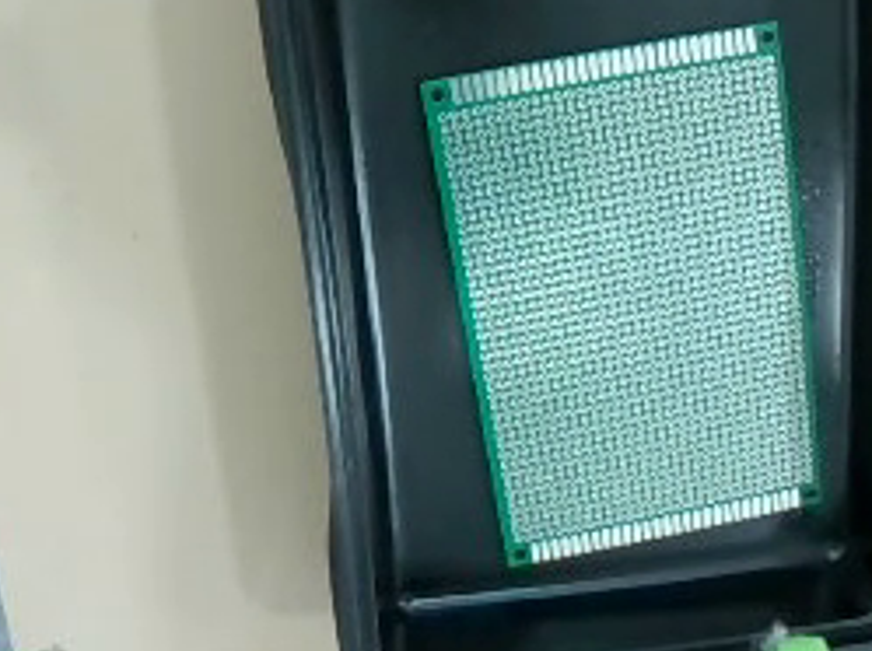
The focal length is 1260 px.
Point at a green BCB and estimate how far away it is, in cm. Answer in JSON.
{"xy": [625, 295], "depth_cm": 28.3}
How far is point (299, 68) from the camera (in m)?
0.23
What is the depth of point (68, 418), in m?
0.29
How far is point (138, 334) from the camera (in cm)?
28.2
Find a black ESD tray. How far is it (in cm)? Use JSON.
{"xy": [330, 309], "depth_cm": 25.0}
